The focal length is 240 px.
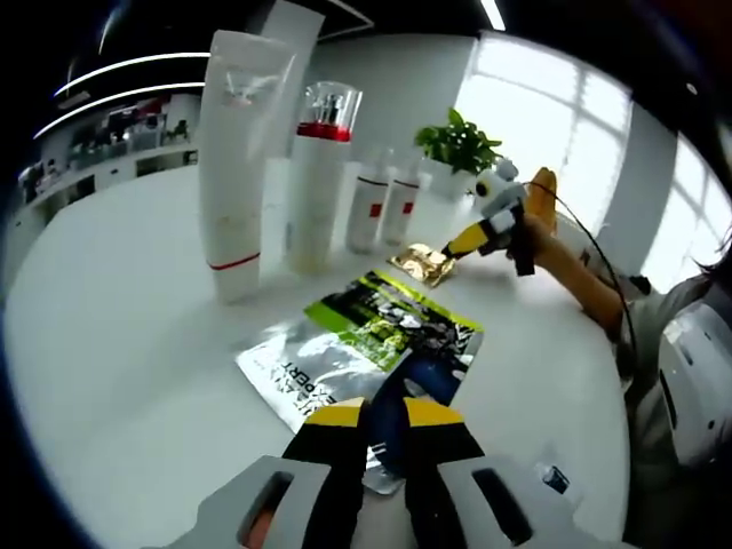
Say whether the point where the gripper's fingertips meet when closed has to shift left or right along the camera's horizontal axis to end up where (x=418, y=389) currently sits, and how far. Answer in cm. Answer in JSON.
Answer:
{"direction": "right", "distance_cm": 2.7}

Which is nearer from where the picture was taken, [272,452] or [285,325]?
[272,452]

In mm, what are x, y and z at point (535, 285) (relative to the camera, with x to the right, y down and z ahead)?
(273, -6, 360)

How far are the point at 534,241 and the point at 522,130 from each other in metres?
2.33

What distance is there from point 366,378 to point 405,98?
2936mm

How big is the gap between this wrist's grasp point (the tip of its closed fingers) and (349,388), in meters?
0.02

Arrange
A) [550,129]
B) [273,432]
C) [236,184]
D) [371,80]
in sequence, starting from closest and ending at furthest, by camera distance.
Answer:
[273,432] < [236,184] < [550,129] < [371,80]

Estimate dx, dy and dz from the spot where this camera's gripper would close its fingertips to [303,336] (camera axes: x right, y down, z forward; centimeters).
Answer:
(-4.8, -1.8, 3.0)

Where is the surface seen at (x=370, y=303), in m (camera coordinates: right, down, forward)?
(-0.007, 0.013, 0.203)

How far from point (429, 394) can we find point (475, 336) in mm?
83

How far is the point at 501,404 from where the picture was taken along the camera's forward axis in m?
0.14

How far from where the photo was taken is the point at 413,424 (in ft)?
0.26

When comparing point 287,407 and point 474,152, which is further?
point 474,152

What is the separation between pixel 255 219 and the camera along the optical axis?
0.485 feet

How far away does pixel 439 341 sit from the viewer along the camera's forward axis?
0.608 feet

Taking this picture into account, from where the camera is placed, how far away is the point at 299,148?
159 millimetres

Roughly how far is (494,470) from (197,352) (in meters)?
0.16

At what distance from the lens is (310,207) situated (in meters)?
0.19

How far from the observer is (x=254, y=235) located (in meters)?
0.15

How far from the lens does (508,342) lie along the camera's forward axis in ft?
0.68

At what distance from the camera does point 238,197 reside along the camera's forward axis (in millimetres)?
126

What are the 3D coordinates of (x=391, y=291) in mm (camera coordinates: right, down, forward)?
(12, 2, 227)

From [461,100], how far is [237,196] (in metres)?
2.74

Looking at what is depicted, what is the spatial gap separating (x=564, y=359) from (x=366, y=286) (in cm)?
23.2

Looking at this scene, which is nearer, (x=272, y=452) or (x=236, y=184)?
(x=272, y=452)

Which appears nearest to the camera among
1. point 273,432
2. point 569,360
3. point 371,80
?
point 273,432

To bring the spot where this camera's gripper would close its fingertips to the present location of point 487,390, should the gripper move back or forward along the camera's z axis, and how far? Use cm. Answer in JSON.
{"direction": "forward", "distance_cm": 2.9}
